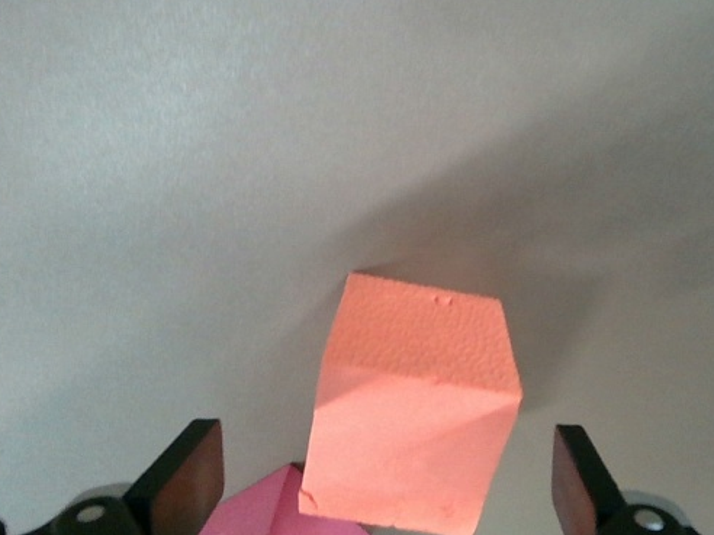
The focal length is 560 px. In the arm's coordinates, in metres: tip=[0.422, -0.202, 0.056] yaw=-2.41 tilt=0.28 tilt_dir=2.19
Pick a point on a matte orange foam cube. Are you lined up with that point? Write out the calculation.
Matte orange foam cube: pixel (417, 393)
Spot straight below the gripper: (390, 439)
Gap right in the image ≈ 0.008 m
Gap up in the image ≈ 0.017 m
Image right, in the arm's axes = (cos(yaw), sin(yaw)) = (cos(-2.41), sin(-2.41)) = (-0.744, -0.668)
Image up, in the arm's axes = (-sin(yaw), cos(yaw)) = (0.668, -0.744)
Move = gap right * image right + gap up * image up = 0.008 * (-0.744, -0.668) + 0.017 * (0.668, -0.744) = (0.005, -0.018) m
Target = tip + move = (0.422, -0.202) + (0.005, -0.018) = (0.427, -0.220) m
Length of the move = sqrt(0.005^2 + (-0.018)^2) = 0.019 m
Lined up (within 0.02 m)? 0.019 < 0.02, so yes
